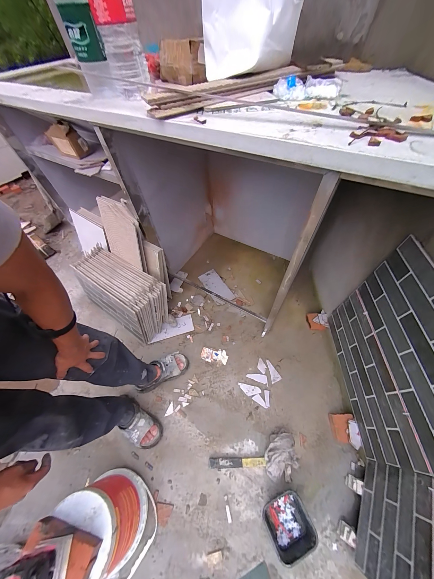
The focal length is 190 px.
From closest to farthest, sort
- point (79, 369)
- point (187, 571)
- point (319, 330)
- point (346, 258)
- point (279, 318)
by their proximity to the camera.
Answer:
point (79, 369) < point (187, 571) < point (346, 258) < point (319, 330) < point (279, 318)

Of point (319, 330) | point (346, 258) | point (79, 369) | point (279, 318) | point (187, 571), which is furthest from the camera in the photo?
point (279, 318)

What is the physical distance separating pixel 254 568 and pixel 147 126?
1500mm

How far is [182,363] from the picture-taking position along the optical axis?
3.583 feet

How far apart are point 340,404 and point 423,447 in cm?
41.3

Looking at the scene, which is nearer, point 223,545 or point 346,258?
point 223,545

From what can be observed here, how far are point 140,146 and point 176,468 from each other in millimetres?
1520

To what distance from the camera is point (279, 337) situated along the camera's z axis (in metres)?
1.193

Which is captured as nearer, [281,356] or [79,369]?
[79,369]

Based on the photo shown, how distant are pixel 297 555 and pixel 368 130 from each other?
1.260 m

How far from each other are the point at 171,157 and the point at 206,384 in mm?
1210

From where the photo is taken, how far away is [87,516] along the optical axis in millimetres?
609

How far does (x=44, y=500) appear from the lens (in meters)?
0.820

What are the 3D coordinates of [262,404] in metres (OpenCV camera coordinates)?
(0.230, 0.583, 0.989)

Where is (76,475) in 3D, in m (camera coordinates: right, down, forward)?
(-0.626, 0.828, 0.869)

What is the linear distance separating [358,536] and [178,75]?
5.731 ft

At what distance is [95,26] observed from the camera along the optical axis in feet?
1.749

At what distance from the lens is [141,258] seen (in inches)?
45.30

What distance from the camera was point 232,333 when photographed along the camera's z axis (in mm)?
1218

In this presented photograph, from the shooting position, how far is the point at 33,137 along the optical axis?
1224 mm

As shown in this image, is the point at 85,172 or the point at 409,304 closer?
the point at 409,304

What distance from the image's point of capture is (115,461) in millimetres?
894

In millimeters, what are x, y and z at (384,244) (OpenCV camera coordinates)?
(633, -168, 735)
